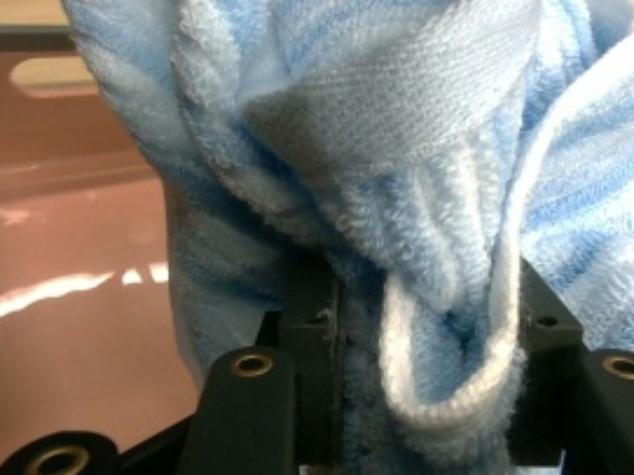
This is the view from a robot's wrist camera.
Work out how far the towel at (417, 157) is from the camera's viewpoint. (Unit: centimetres) Round it. Return JSON. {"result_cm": 7}
Could you work out the distance between pixel (228, 92) and the towel at (417, 157) (centimetres)? Round it. Return JSON. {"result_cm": 3}
Give me the depth of pixel (228, 92). (Unit: centimetres) Round it. Return JSON. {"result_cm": 8}
